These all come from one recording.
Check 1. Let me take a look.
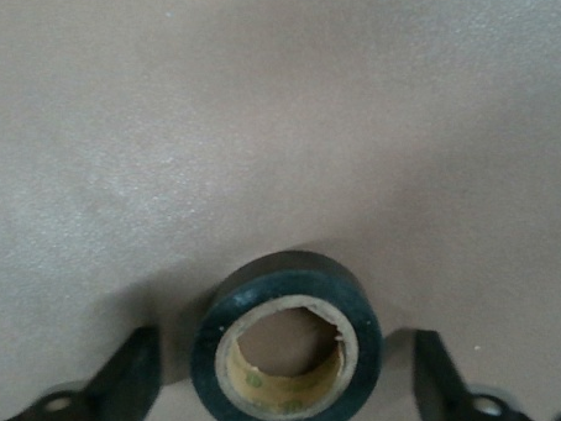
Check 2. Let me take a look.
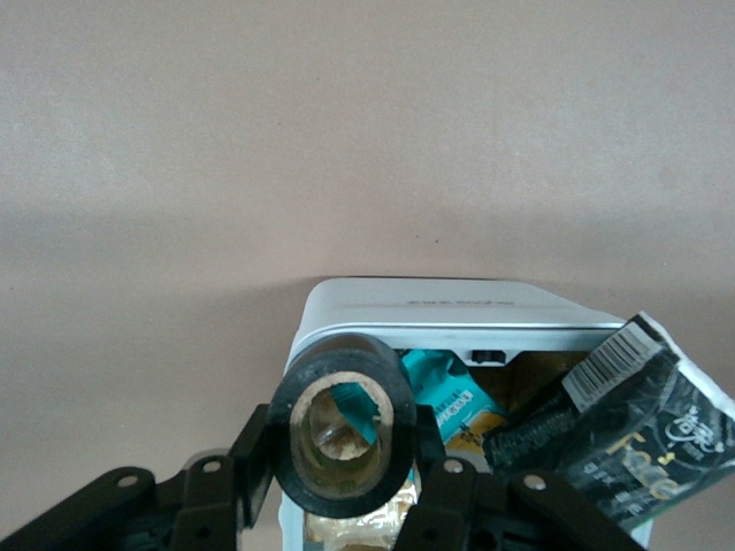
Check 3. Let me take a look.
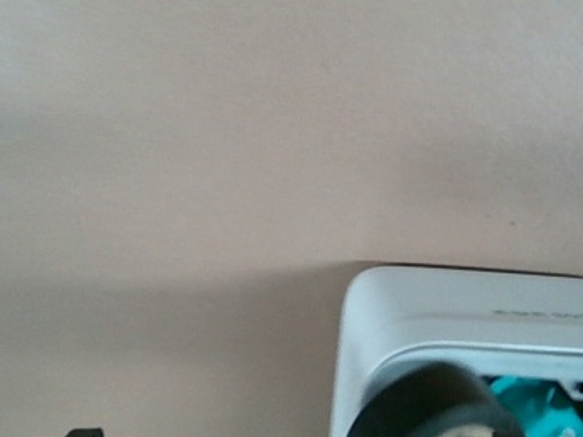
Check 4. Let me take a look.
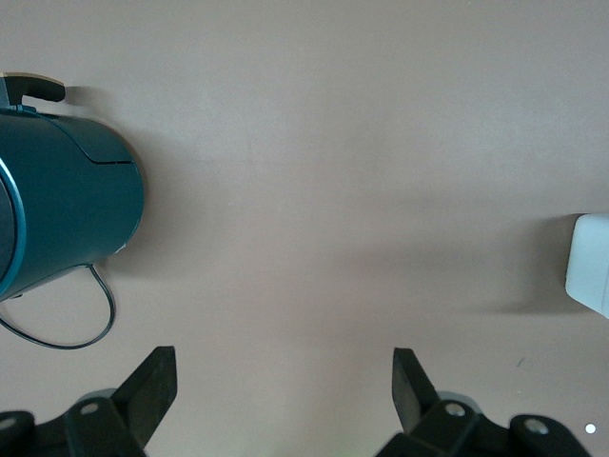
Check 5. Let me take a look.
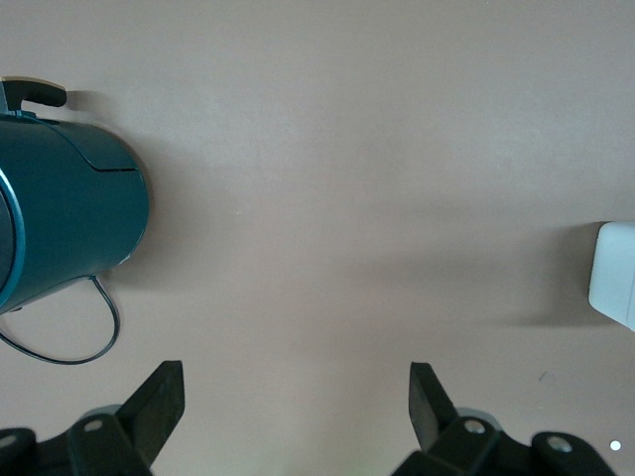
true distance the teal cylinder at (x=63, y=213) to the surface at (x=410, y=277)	47.2 cm
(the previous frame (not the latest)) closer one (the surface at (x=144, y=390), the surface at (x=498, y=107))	the surface at (x=144, y=390)
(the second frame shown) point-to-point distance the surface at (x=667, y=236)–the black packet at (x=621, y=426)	20.2 cm
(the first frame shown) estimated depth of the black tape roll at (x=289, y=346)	15.2 cm
